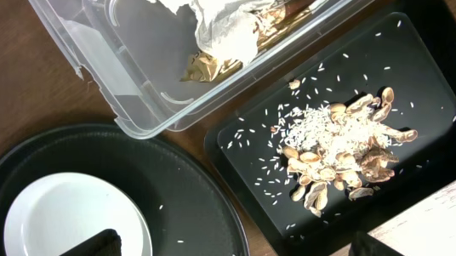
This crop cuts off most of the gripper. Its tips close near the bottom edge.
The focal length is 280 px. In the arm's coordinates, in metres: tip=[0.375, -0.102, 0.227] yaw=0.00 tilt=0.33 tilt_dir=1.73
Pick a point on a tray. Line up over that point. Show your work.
Tray: pixel (408, 41)
Where the gripper would land: (244, 152)
Offset right in the image ≈ 0.178 m
Offset up in the image ≈ 0.126 m
Image right, in the arm's axes = (cos(yaw), sin(yaw)) = (cos(0.00), sin(0.00)) = (1.000, 0.000)
Image up, in the arm's axes = (-sin(yaw), cos(yaw)) = (0.000, 1.000)
Move = offset right × image right + offset up × image up = 0.178 × (1.000, 0.000) + 0.126 × (0.000, 1.000) = (0.178, 0.126) m
Goal = tip + move = (0.375, -0.102) + (0.178, 0.126) = (0.553, 0.024) m
Length of the move = √(0.178² + 0.126²) = 0.218 m
Lined up before the move (within 0.02 m)? 0.218 ≥ 0.02, so no
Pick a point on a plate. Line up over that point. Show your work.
Plate: pixel (70, 205)
Where the gripper would land: (244, 152)
Offset right in the image ≈ -0.217 m
Offset up in the image ≈ -0.069 m
Image right, in the arm's axes = (cos(yaw), sin(yaw)) = (cos(0.00), sin(0.00)) = (1.000, 0.000)
Image up, in the arm's axes = (-sin(yaw), cos(yaw)) = (0.000, 1.000)
Move = offset right × image right + offset up × image up = -0.217 × (1.000, 0.000) + (-0.069) × (0.000, 1.000) = (-0.217, -0.069) m
Goal = tip + move = (0.375, -0.102) + (-0.217, -0.069) = (0.158, -0.171) m
Length of the move = √((-0.217)² + (-0.069)²) = 0.228 m
Lined up before the move (within 0.02 m)? 0.228 ≥ 0.02, so no
